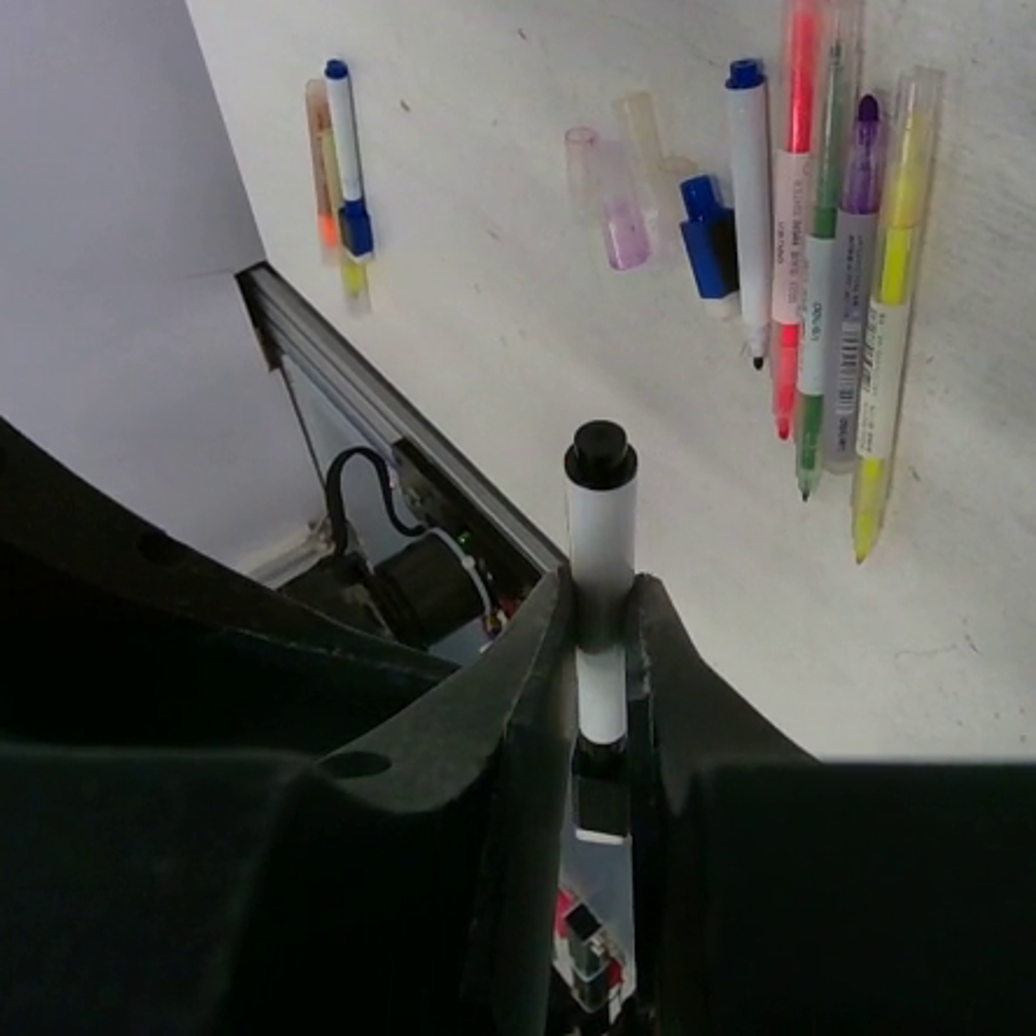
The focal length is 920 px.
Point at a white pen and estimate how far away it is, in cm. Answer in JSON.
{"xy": [745, 89], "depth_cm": 22.4}
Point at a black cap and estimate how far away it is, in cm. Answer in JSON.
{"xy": [600, 458], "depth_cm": 11.8}
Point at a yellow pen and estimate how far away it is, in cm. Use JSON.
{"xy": [915, 127], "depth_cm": 19.5}
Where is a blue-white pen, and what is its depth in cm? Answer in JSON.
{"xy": [355, 225], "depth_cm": 46.9}
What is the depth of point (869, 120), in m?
0.203
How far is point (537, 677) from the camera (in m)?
0.101
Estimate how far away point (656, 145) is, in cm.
27.0
